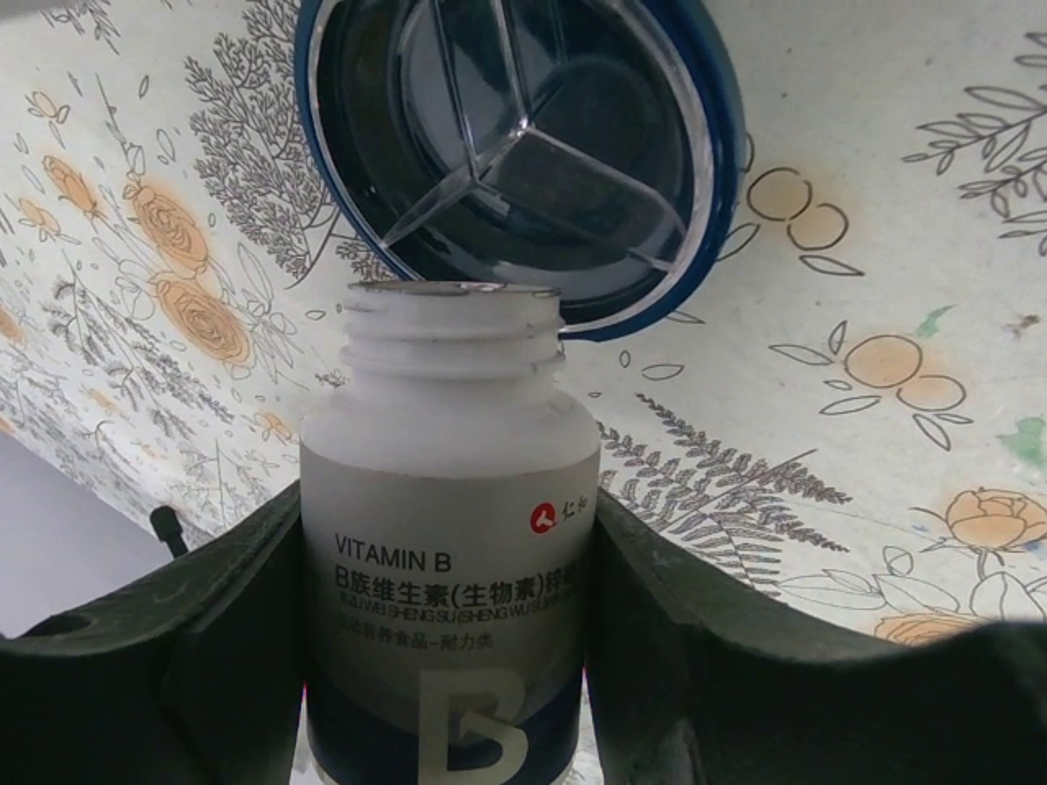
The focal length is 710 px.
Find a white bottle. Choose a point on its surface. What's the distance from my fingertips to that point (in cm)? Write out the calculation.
Where the fingertips would meet: pixel (447, 488), depth ≈ 14.9 cm
White bottle: pixel (447, 445), depth ≈ 9.7 cm
Ahead = object depth - fingertip depth = 9.7 - 14.9 = -5.2 cm
Right of the fingertips ≈ 0.1 cm
Down from the fingertips ≈ -1.2 cm
Total distance = √(ahead² + right² + down²) = √((-5.2)² + 0.1² + (-1.2)²) = 5.3 cm
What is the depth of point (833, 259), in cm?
11.2
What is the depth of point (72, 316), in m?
0.294
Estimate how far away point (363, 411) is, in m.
0.101
